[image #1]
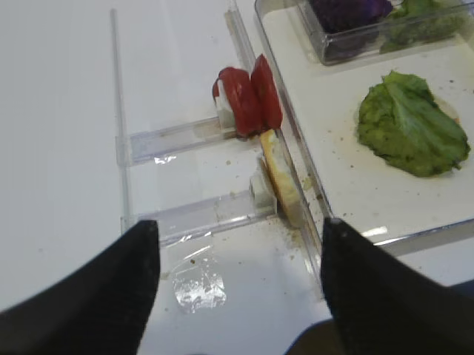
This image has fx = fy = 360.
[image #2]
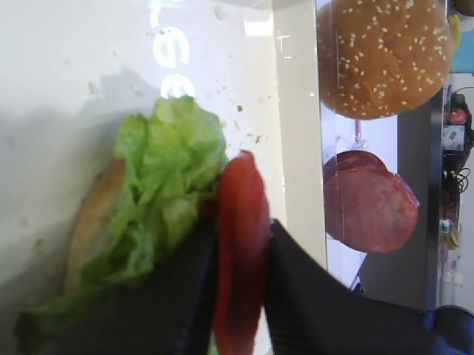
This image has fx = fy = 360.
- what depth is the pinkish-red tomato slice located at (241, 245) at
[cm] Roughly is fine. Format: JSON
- {"result_cm": 10}
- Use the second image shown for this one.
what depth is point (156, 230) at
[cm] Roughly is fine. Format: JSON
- {"result_cm": 10}
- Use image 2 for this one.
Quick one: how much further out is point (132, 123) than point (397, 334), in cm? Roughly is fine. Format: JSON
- {"result_cm": 5}
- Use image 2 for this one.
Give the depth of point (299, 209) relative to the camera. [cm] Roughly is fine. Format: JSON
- {"result_cm": 24}
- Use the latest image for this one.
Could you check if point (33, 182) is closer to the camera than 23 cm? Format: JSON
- {"result": true}
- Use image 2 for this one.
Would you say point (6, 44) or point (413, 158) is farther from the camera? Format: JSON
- {"result": "point (413, 158)"}
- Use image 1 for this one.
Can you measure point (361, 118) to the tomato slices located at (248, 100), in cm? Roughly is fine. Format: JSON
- {"result_cm": 12}
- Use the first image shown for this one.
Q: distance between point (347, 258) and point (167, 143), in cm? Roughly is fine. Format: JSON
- {"result_cm": 34}
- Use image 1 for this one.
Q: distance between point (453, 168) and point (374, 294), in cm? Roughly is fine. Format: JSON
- {"result_cm": 34}
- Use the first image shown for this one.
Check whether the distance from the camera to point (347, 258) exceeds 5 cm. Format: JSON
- {"result": true}
